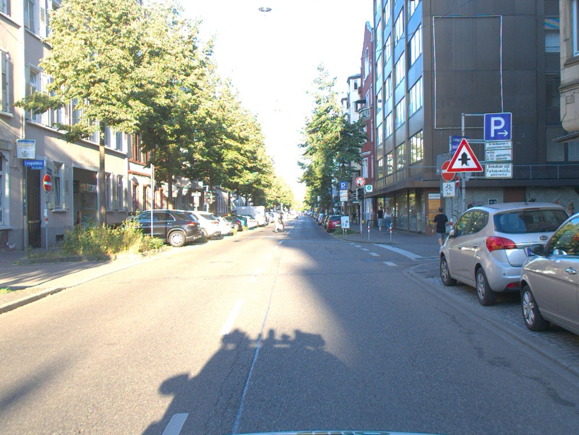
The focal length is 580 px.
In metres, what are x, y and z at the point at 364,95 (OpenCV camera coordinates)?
(8.88, -13.70, 68.69)

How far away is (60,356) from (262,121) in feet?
144

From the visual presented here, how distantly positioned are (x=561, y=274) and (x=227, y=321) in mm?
4410

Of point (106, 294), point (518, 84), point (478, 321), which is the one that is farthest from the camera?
point (518, 84)

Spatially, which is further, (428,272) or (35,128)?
(35,128)

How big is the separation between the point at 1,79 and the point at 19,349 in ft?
68.4

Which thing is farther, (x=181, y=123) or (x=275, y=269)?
(x=181, y=123)

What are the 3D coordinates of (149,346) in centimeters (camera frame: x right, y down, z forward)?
(-161, 142, 682)

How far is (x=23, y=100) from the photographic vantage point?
22986 millimetres

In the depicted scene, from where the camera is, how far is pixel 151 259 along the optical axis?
20346 mm

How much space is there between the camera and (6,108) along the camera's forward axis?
2512cm

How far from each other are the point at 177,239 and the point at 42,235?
6.49m

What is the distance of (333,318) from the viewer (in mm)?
8502

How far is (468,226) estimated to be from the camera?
10893 millimetres

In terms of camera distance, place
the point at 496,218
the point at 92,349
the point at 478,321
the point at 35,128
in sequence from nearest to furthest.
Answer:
the point at 92,349 < the point at 478,321 < the point at 496,218 < the point at 35,128

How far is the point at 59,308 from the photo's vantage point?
9.74 metres

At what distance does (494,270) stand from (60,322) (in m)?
6.60

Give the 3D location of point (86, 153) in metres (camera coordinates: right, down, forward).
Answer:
(-11.69, -3.53, 34.15)

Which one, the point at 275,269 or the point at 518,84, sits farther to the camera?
the point at 518,84

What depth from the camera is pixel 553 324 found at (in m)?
7.36

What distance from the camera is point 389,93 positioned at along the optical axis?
49.7 meters

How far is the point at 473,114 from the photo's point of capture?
3447 cm

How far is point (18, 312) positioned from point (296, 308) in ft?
14.6
